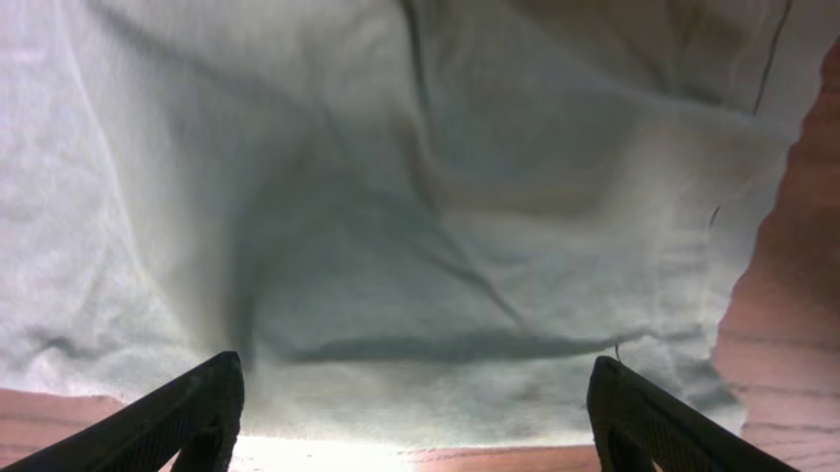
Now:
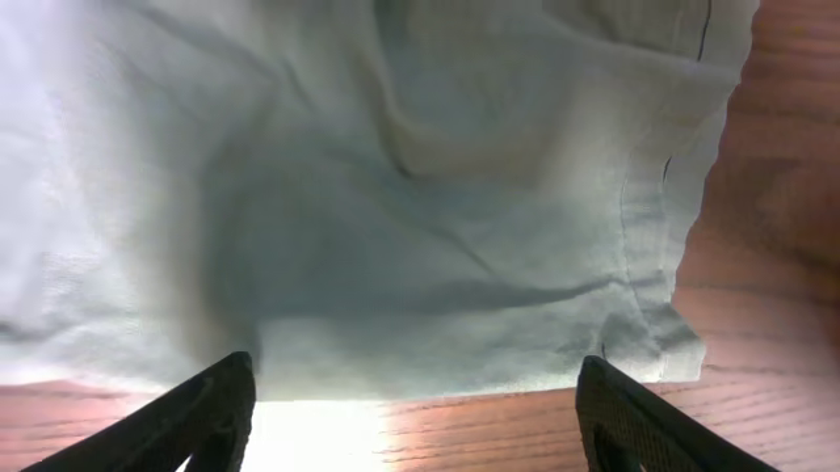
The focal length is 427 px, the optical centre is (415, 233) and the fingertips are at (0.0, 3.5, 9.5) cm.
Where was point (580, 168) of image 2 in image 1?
[621, 217]
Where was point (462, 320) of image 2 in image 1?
[484, 370]
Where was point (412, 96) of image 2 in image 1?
[447, 143]
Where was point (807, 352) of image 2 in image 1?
out of view
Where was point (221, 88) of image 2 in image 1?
[261, 134]
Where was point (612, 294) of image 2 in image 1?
[644, 348]
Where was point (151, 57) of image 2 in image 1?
[196, 106]
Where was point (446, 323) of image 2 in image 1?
[467, 372]
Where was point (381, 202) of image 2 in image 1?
[411, 245]
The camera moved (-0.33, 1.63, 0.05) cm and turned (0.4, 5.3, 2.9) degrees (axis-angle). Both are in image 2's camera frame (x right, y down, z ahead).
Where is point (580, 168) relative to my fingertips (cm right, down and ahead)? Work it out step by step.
Same point in image 1: (621, 217)
Lens distortion: small
Without the rotation = (621, 217) rotated by (-0.4, -5.3, -2.9) degrees = (573, 212)
Parallax in y = 212 - 168 = 44 px
Pixels from centre = 212 - 233 = -21 px
Depth = (focal length * move down - pixels from centre * move ahead) / parallax = (427 * 1.63 - (-21) * 0.05) / 44 = (696.01 - (-1.05)) / 44 = 697.06 / 44 = 15.8 cm
Right of the camera = (x - centre x) * depth / focal length = (580 - 415) * 15.8 / 427 = 6.1 cm
Down from the camera = (y - centre y) * depth / focal length = (168 - 233) * 15.8 / 427 = -2.4 cm
From the fingertips = (right, down, depth) - fingertips = (6.1, -2.4, 15.8) - (0.0, 3.5, 9.5) = (6.1, -5.9, 6.3) cm
Would closing now pinch that exact spot? no
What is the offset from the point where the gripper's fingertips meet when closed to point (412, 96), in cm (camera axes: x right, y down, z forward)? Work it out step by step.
Same point in image 1: (447, 143)
Lens distortion: small
Without the rotation = (447, 143) rotated by (-0.4, -5.3, -2.9) degrees = (403, 146)
Parallax in y = 146 - 96 = 50 px
Pixels from centre = 146 - 233 = -87 px
Depth = (focal length * move down - pixels from centre * move ahead) / parallax = (427 * 1.63 - (-87) * 0.05) / 50 = (696.01 - (-4.35)) / 50 = 700.36 / 50 = 14.0 cm
Right of the camera = (x - centre x) * depth / focal length = (412 - 415) * 14.0 / 427 = -0.1 cm
Down from the camera = (y - centre y) * depth / focal length = (96 - 233) * 14.0 / 427 = -4.5 cm
From the fingertips = (right, down, depth) - fingertips = (-0.1, -4.5, 14.0) - (0.0, 3.5, 9.5) = (-0.1, -8.0, 4.5) cm
Would closing now pinch that exact spot? no
